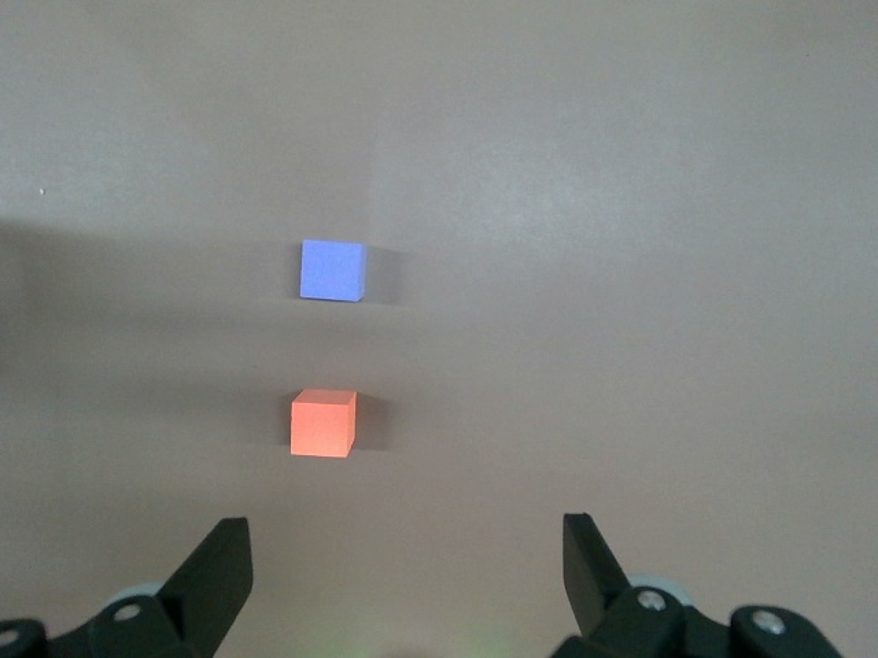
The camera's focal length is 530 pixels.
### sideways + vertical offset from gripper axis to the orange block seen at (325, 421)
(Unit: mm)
Left: 113 mm; down: 87 mm.

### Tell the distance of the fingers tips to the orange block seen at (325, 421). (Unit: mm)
434 mm.

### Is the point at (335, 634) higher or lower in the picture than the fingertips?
Lower.

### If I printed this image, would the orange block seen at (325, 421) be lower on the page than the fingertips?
No.

